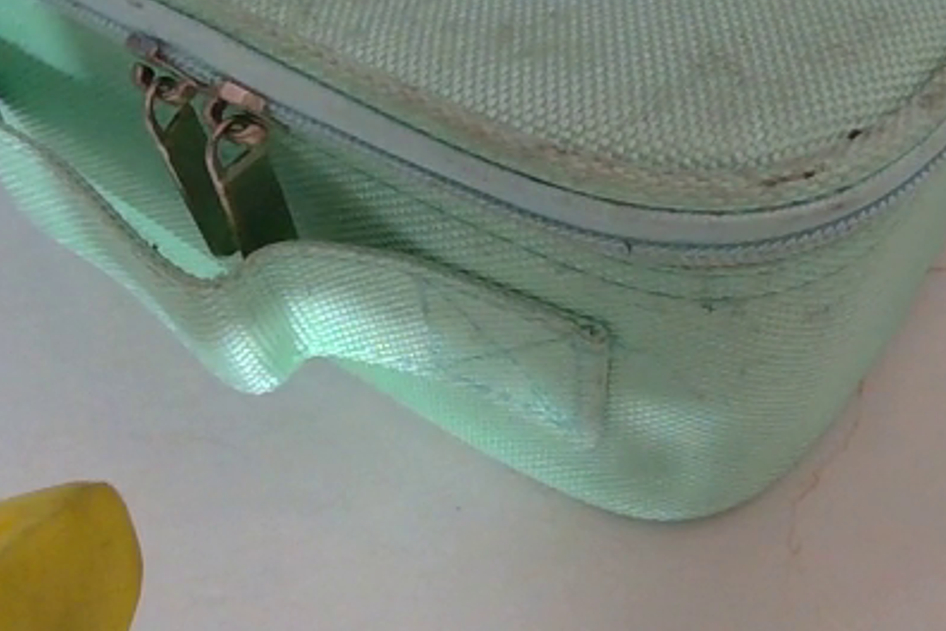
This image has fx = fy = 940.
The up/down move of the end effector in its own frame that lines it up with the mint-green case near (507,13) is 36 millimeters up.
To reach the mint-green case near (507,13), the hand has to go left.
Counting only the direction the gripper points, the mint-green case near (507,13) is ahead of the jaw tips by 58 millimeters.
